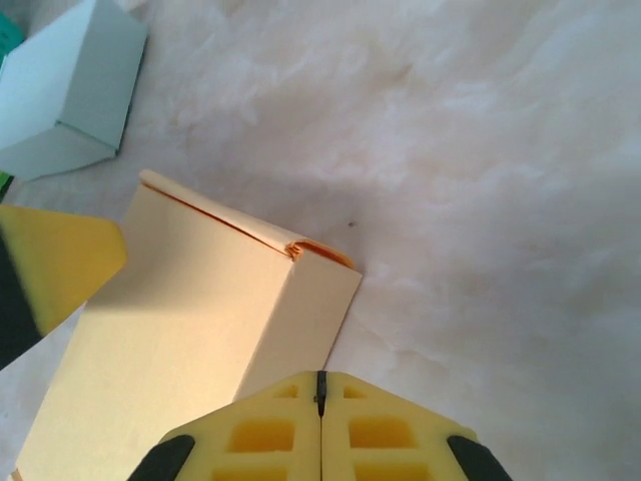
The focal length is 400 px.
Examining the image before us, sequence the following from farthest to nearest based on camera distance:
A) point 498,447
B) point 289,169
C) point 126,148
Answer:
point 126,148 → point 289,169 → point 498,447

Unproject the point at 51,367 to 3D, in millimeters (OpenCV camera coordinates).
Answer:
(-179, 81, 259)

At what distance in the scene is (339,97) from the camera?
18.4cm

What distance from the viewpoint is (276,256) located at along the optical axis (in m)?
0.124

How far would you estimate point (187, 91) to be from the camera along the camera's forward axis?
253 millimetres

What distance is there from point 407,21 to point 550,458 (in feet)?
0.569

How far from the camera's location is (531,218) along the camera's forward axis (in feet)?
0.417

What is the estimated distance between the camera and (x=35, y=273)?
0.100 meters

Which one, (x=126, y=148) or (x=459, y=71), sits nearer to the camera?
(x=459, y=71)

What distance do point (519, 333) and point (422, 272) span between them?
37 mm

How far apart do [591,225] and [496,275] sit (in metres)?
0.031

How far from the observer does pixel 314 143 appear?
0.605 ft

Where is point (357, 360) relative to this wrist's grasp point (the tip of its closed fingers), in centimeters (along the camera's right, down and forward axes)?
(1.3, 0.8, 5.4)

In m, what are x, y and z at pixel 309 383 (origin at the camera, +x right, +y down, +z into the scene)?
(-0.002, 0.029, 0.083)

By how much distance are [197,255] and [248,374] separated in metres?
0.049

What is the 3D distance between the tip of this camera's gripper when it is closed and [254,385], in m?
0.038

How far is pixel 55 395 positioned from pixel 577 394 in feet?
0.661

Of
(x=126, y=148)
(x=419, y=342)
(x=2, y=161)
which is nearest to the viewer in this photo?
(x=419, y=342)

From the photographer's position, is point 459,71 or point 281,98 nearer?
point 459,71

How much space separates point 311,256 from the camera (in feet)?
0.411

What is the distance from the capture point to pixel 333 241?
16.6cm

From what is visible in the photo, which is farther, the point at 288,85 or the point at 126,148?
the point at 126,148

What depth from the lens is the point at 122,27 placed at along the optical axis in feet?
0.921

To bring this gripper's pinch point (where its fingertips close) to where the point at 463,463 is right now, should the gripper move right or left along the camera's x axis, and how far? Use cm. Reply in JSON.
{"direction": "right", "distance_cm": 2.0}

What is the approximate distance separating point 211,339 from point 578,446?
11.2cm

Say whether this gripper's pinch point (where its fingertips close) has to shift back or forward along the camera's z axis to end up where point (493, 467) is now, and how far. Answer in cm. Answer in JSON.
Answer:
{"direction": "back", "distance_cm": 3.8}

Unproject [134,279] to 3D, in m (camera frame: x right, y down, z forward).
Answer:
(-0.076, 0.014, 0.161)
